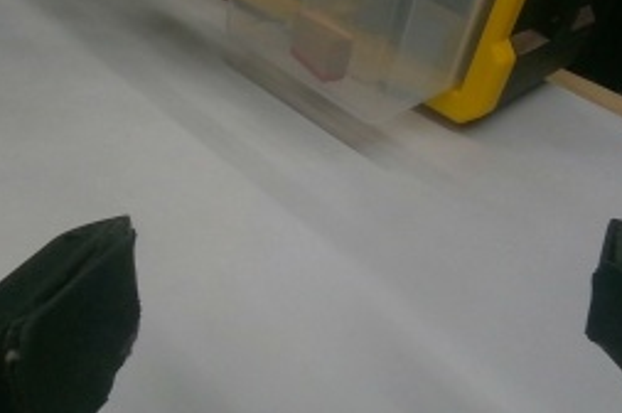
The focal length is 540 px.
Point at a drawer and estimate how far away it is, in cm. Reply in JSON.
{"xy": [379, 6], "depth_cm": 22.5}
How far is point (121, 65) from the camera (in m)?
0.309
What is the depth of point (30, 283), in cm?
6.9
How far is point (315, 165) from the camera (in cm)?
26.6
